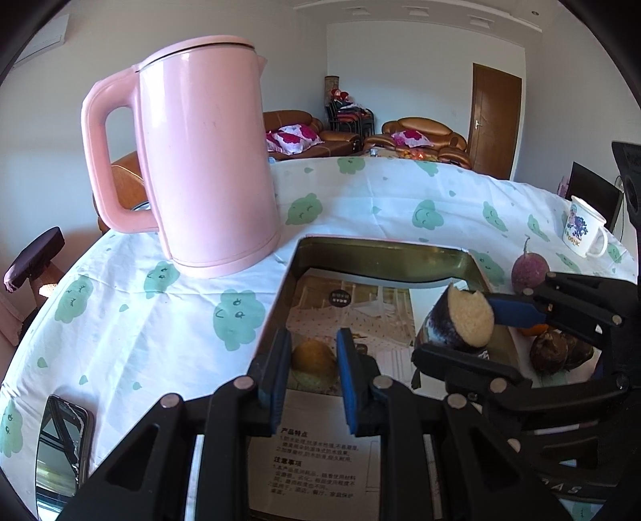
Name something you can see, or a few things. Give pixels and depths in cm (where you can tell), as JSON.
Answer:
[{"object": "small brown-orange fruit", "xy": [313, 361], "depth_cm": 11.2}, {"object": "phone", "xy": [60, 449]}, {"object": "tall pink kettle", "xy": [200, 160], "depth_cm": 17.8}, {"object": "white mug", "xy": [583, 233]}, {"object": "paper-lined metal tray", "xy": [385, 257], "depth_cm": 20.1}]

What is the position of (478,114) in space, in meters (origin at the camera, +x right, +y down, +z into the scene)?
(2.677, -2.595, 2.673)

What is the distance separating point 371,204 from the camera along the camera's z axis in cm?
32.9

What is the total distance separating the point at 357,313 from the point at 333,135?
3490 millimetres

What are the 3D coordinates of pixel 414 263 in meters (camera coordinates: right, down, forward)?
(0.086, -0.009, 0.199)

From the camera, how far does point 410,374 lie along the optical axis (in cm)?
14.6

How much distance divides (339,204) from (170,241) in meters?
0.22

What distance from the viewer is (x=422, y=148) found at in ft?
9.05

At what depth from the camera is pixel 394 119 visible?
3.42 metres

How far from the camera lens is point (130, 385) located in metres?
0.13

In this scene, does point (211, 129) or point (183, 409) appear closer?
point (183, 409)

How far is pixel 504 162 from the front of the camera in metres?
2.88

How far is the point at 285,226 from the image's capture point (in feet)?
1.01

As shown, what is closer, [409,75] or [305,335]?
[305,335]

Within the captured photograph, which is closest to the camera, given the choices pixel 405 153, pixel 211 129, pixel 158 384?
pixel 158 384

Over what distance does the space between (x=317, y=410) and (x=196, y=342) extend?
0.11m

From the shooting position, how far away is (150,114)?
0.453 feet

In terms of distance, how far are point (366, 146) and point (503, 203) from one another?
10.500 ft
